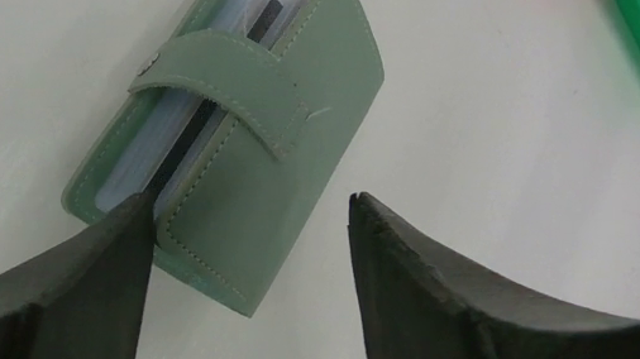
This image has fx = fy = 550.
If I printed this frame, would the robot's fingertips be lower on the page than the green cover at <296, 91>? yes
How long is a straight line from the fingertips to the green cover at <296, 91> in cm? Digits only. 3.7
